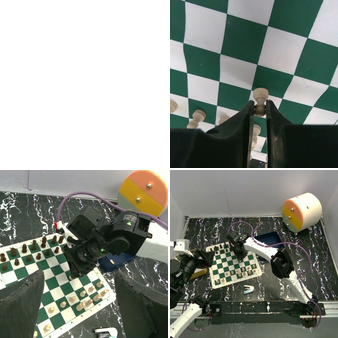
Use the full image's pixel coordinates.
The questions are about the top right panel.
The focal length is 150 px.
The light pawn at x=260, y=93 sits 1.5 cm from the gripper's fingertips.
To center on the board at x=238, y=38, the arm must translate left.
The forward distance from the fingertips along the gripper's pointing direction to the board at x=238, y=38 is 4.2 cm.
